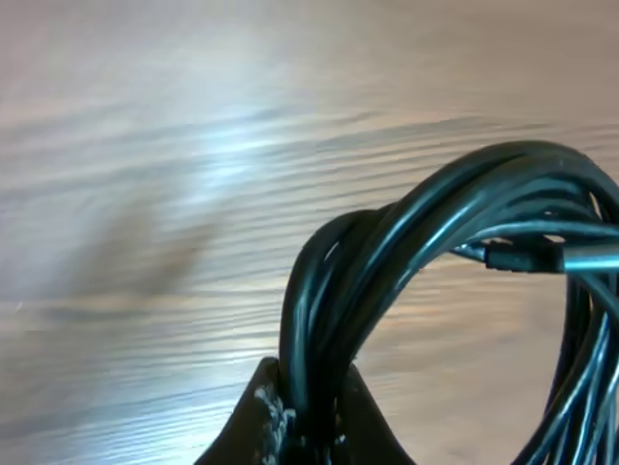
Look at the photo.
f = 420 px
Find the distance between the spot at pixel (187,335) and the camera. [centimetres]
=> 28.6 cm
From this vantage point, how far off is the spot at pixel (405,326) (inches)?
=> 13.3 in
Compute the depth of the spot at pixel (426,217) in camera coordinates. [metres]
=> 0.093 m
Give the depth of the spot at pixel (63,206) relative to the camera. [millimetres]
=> 260 mm
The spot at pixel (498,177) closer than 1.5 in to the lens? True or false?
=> false
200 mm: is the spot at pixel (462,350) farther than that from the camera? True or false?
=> true
